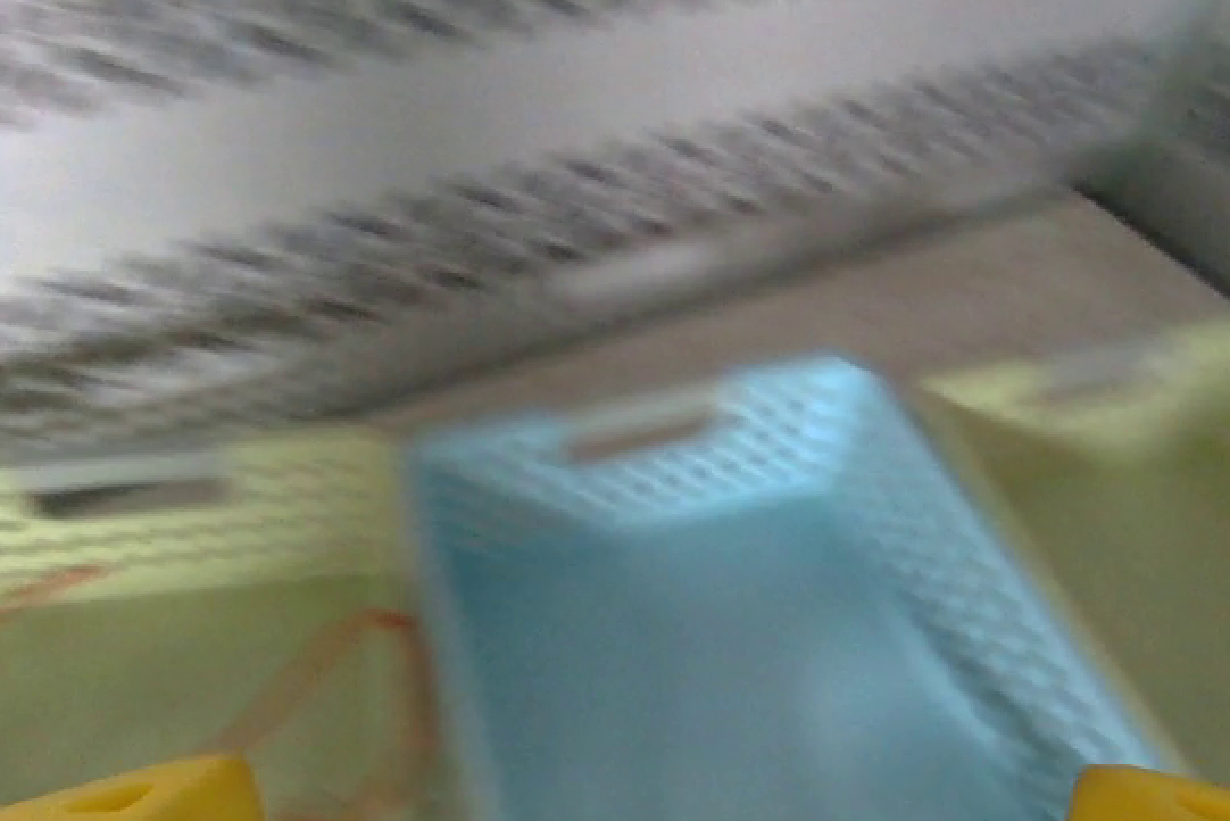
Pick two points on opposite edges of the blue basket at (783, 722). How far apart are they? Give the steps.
Physical size ≈ 21.2 cm
Opposite edges: (475, 786), (1080, 658)
Apparent size = √((1080 - 475)² + (786 - 658)²) = 618 px
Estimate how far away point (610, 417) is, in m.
0.37
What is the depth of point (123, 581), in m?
0.38
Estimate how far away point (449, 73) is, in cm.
39.3
